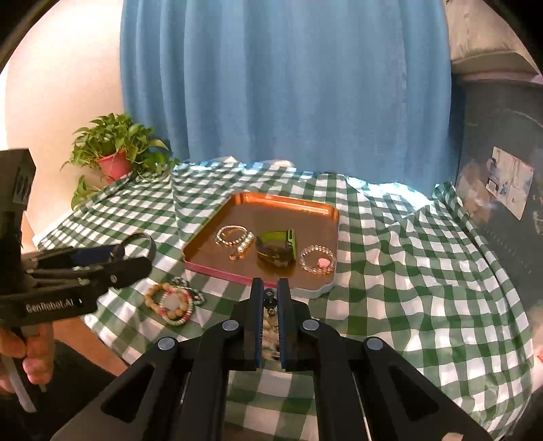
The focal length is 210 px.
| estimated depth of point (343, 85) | 16.8 in |
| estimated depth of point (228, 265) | 13.0 in |
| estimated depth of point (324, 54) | 15.3 in |
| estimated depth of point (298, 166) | 24.7 in |
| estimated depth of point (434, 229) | 15.4 in |
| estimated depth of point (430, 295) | 9.4 in |
